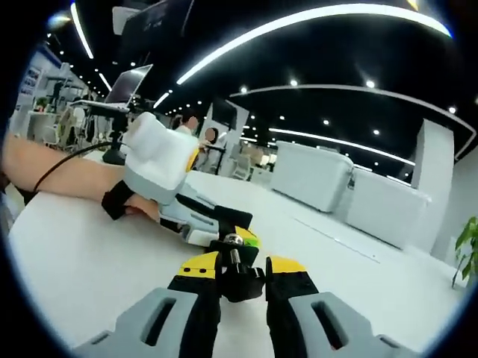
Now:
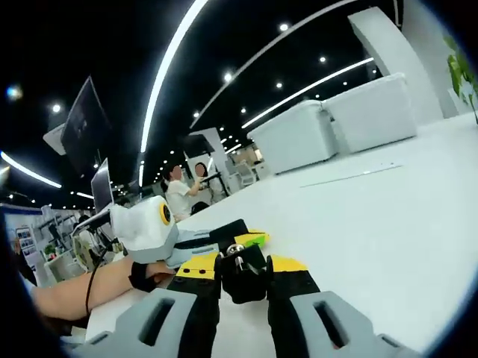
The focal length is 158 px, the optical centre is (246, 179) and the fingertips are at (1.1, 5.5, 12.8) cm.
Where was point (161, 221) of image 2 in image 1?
[185, 166]
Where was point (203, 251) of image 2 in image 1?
[203, 221]
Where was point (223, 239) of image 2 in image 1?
[224, 221]
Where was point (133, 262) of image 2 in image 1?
[120, 181]
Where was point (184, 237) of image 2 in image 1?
[186, 192]
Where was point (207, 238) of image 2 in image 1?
[209, 209]
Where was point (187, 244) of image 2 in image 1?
[187, 201]
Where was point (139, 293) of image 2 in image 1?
[100, 211]
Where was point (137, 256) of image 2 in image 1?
[133, 180]
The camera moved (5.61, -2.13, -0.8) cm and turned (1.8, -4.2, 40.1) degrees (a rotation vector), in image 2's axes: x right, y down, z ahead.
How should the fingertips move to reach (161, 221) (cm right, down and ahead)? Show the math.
Same point in image 1: (185, 166)
Lens distortion: too large to triangulate
Depth: about 15.8 cm
Right of the camera: about -9.7 cm
Down from the camera: about 4.9 cm
From the fingertips = (right, down, depth) - fingertips = (-9.7, 4.9, 15.8) - (1.1, 5.5, 12.8) = (-10.8, -0.6, 3.0) cm
Between the fingers? no
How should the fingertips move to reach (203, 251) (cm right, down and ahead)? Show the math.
Same point in image 1: (203, 221)
Lens distortion: too large to triangulate
Depth: about 16.7 cm
Right of the camera: about -5.0 cm
Down from the camera: about 8.5 cm
From the fingertips = (right, down, depth) - fingertips = (-5.0, 8.5, 16.7) - (1.1, 5.5, 12.8) = (-6.1, 3.0, 3.9) cm
Between the fingers? no
